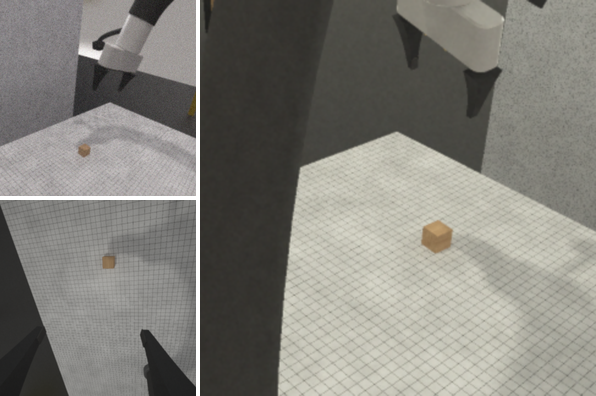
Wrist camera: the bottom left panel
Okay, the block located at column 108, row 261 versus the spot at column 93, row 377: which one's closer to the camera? block located at column 108, row 261
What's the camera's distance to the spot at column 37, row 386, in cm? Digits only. 202.0
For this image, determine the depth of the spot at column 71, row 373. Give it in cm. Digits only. 57.4
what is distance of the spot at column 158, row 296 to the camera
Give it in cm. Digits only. 33.7
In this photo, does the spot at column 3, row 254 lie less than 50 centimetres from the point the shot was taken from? Nope.
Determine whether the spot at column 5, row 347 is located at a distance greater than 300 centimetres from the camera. Nope.
